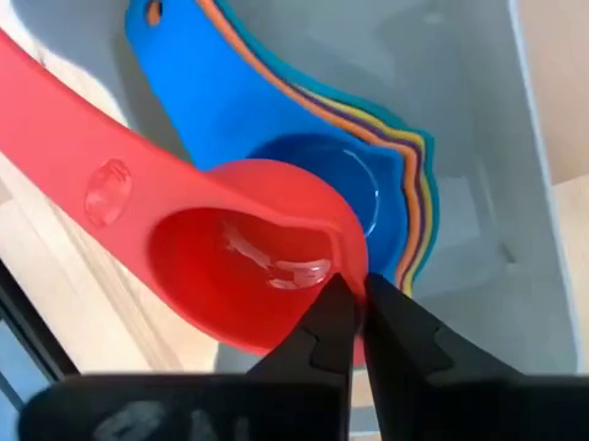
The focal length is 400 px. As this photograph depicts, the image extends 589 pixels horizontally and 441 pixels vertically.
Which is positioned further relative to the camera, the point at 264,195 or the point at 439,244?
the point at 439,244

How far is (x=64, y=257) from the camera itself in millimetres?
275

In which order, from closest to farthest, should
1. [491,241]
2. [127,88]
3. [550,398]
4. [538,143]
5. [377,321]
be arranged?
1. [550,398]
2. [377,321]
3. [538,143]
4. [491,241]
5. [127,88]

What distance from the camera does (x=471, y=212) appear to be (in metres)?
0.186

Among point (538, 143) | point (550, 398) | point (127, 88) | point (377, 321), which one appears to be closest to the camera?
point (550, 398)

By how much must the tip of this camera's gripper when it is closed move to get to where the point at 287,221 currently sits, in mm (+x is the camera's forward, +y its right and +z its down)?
(-12, -20, -19)

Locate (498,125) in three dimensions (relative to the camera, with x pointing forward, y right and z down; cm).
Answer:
(16.9, 9.1, -4.2)

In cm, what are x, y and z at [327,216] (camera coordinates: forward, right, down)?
(9.8, 0.8, -0.1)

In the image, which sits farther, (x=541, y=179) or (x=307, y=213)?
(x=541, y=179)

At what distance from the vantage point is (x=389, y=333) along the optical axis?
7.5 cm

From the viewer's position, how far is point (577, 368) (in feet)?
0.642

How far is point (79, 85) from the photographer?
22.3 centimetres

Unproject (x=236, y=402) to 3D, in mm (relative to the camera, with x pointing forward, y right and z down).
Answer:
(35, -5, 16)

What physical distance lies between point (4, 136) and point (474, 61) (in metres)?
0.171

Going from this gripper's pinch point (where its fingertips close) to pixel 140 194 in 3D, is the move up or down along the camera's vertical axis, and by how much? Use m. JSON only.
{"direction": "up", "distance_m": 0.025}

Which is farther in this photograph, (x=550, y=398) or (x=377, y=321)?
(x=377, y=321)

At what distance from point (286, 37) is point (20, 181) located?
197 millimetres

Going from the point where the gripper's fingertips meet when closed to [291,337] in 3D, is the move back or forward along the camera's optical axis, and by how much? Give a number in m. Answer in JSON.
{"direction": "back", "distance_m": 0.040}

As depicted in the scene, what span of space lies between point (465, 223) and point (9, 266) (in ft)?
1.000

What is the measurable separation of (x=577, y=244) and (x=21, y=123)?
22.1 cm

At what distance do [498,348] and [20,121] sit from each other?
0.748ft

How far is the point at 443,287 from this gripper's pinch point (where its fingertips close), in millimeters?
114

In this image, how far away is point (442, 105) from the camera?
173 millimetres

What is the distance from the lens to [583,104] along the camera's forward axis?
6.19 inches

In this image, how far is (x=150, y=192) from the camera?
10.4 centimetres

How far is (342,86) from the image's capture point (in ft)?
0.600

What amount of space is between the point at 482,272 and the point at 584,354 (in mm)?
71
